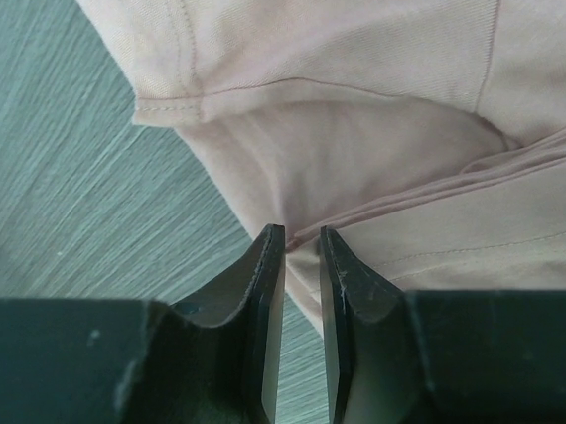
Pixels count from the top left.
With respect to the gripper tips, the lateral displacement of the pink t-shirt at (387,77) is 3cm to the right.
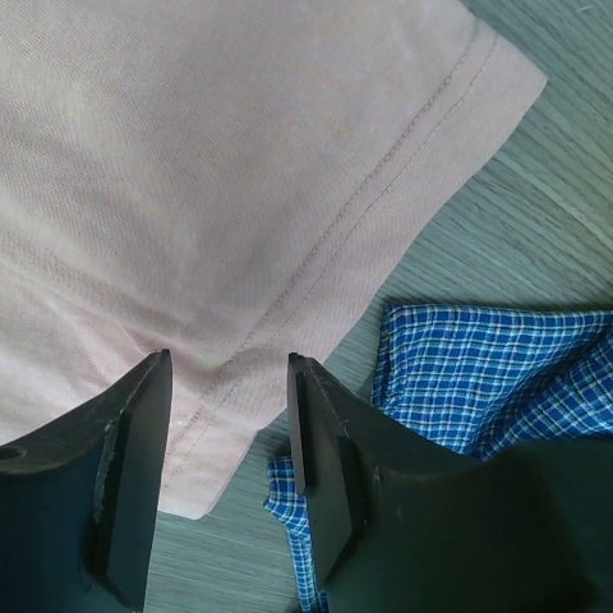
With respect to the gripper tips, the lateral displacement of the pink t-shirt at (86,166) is 4cm to the left.
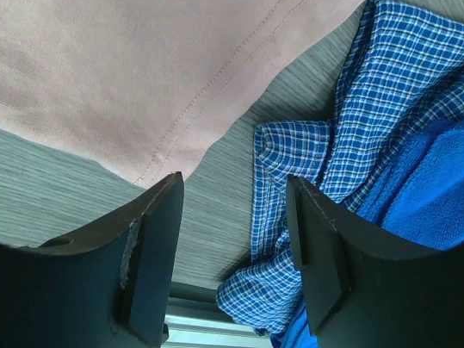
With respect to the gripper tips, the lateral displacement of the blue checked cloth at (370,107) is 7cm to the right.
